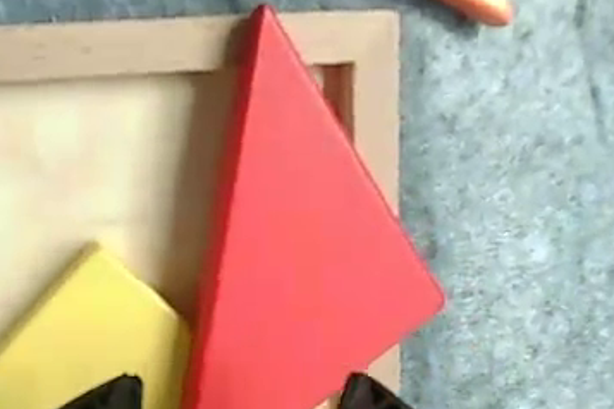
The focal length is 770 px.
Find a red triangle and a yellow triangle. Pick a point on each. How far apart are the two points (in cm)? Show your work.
Red triangle: pixel (319, 282), depth ≈ 14.9 cm
Yellow triangle: pixel (100, 325), depth ≈ 14.8 cm
Offset across the image ≈ 4.3 cm
Depth offset = 14.9 - 14.8 = 0.1 cm
Total distance = sqrt(offset across the image^2 + depth offset^2) = sqrt(4.3^2 + 0.1^2) = 4.3 cm
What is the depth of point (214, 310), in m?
0.147
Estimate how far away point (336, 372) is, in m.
0.155
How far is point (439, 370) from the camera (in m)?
0.176
